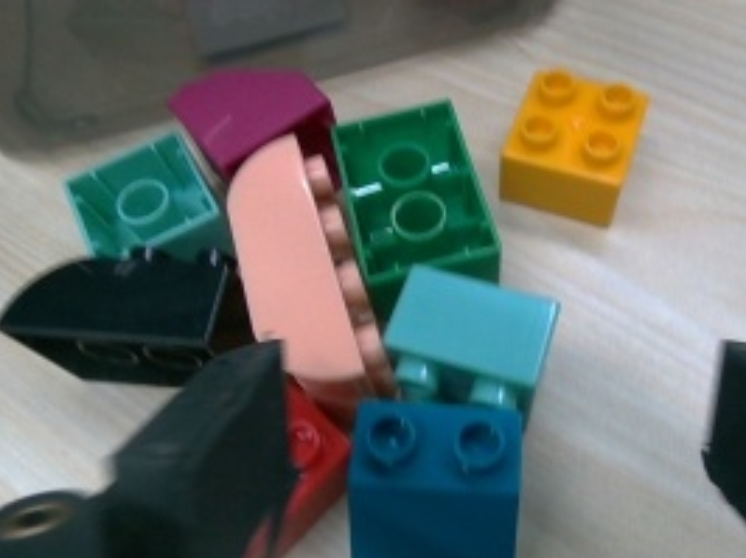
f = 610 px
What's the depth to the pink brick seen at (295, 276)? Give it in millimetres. Estimated at 128 mm.
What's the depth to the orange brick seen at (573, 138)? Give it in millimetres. Estimated at 155 mm.
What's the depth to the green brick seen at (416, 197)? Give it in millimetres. Estimated at 146 mm.
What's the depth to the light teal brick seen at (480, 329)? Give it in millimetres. Estimated at 121 mm.
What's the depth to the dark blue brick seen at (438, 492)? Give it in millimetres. Estimated at 109 mm.
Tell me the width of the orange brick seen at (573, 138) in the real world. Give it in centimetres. Best guess: 3.2 cm.
